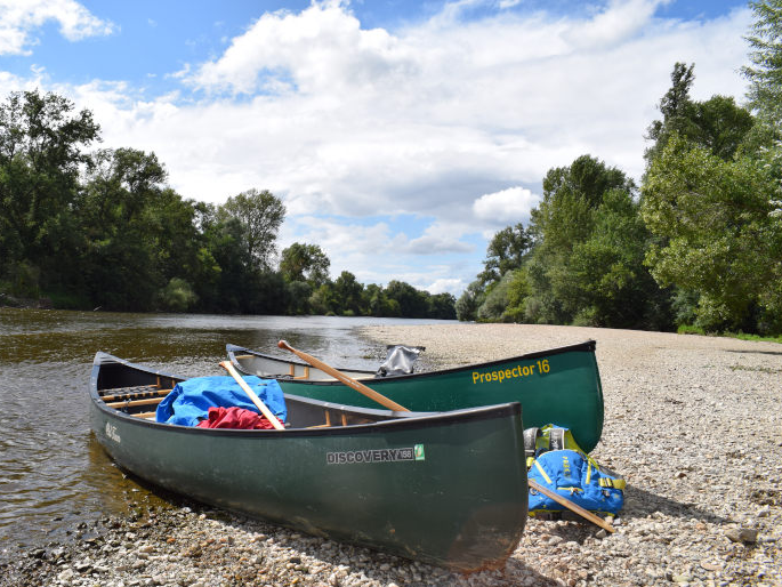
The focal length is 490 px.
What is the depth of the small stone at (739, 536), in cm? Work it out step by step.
Opposite edges: (725, 533), (758, 533)
Physical size ≈ 26.3 cm
Apparent size = 758 − 725 = 33 px
Distance from the camera = focal length × physical size / apparent size = 490 × 26.3 / 33 = 390.5 cm
